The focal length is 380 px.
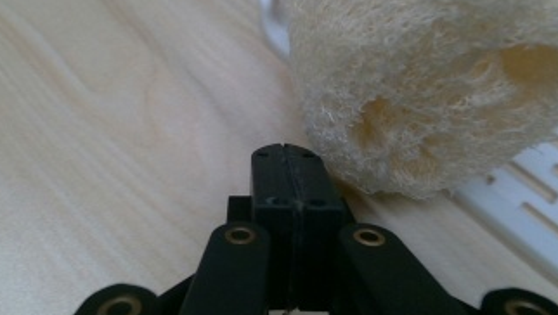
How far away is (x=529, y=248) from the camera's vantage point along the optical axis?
0.373 ft

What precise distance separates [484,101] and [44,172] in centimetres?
12.9

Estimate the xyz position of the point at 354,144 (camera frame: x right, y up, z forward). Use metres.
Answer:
(0.019, 0.003, 0.096)

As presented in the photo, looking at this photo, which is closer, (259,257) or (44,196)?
(259,257)

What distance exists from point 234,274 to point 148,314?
0.014 m

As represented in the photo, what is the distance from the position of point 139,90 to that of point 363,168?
8.6 cm

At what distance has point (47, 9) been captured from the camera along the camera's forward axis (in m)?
0.147

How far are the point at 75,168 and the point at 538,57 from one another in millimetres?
128

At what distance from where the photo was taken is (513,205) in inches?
4.68

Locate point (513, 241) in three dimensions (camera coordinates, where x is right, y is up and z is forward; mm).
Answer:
(67, -24, 116)

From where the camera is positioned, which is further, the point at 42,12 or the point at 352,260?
the point at 42,12

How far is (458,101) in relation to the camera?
8.5cm

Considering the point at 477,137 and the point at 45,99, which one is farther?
the point at 45,99

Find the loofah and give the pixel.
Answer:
(434,61)

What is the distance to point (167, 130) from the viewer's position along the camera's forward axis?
0.416ft

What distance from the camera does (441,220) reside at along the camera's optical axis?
0.119m

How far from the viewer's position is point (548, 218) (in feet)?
0.388

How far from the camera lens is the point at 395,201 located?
4.75 inches
